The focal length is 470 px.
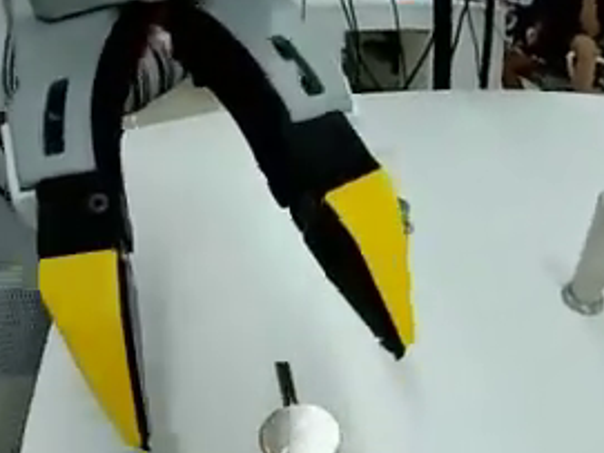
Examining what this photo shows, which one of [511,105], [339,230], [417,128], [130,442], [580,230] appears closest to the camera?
[130,442]

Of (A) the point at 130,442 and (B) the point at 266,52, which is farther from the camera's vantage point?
(B) the point at 266,52

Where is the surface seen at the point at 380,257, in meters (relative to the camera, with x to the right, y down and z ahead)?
(0.020, 0.008, 0.119)

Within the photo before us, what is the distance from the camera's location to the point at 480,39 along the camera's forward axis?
1.853 meters

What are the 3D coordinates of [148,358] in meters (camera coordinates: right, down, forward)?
(-0.075, 0.062, 0.214)

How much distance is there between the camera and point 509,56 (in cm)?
210.7

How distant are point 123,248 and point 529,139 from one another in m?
0.437

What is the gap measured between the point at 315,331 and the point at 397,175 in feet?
0.597

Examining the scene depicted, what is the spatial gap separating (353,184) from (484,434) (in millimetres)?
118

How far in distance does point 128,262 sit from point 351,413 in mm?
118

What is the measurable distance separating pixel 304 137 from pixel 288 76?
21 mm

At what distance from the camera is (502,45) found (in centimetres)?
193.7

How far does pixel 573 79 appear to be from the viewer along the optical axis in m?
1.886

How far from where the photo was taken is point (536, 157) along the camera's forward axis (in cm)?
39.6

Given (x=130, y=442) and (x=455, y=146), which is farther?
(x=455, y=146)

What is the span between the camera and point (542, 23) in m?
1.941

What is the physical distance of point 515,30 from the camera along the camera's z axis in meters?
2.060

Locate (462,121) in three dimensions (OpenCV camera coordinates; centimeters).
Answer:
(16.9, -11.5, 47.7)

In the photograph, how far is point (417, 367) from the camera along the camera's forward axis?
7.88 inches

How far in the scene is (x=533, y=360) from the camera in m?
0.197

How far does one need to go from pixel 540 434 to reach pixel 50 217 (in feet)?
0.624

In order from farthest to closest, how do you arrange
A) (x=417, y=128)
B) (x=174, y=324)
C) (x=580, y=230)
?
(x=417, y=128), (x=580, y=230), (x=174, y=324)

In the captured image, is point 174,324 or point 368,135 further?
point 368,135
